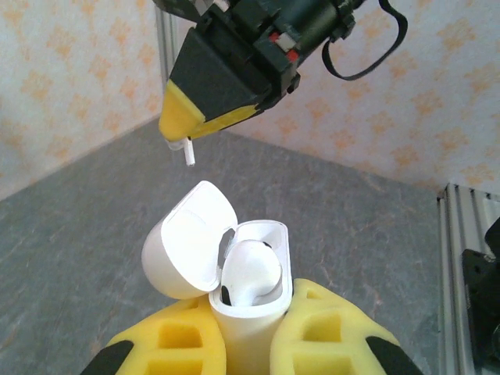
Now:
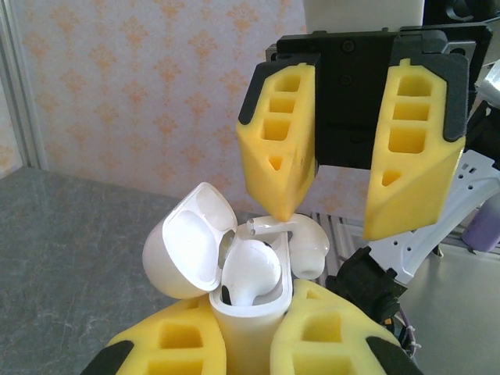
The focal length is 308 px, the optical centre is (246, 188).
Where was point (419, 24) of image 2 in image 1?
out of view
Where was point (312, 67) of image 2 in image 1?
out of view
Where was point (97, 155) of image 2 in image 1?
hidden
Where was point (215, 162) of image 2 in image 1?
[340, 117]
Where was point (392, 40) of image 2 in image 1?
out of view
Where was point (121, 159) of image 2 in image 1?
hidden
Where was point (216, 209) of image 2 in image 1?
moved
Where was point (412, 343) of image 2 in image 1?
out of view
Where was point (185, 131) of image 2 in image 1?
[312, 82]
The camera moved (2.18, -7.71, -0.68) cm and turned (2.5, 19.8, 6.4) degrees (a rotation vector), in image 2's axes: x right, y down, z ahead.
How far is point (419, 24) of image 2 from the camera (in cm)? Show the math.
Same point in image 1: out of view, so can't triangulate
Depth ≈ 13.8 cm
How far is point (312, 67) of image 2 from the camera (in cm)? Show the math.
Same point in image 1: out of view, so can't triangulate
Depth ≈ 12.6 cm
